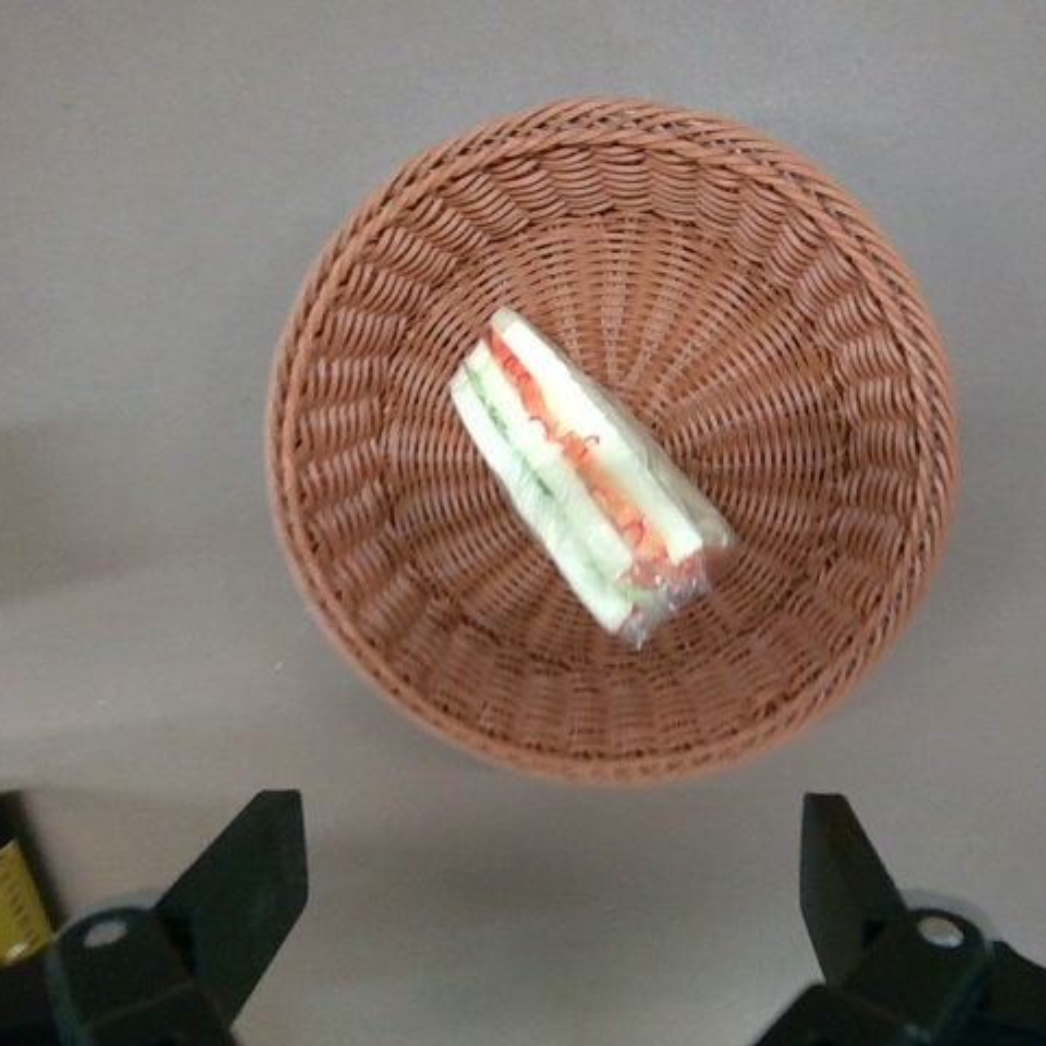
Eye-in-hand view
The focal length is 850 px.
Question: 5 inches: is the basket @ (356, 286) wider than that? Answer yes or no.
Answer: yes

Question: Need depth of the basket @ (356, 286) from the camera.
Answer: 35.2 centimeters

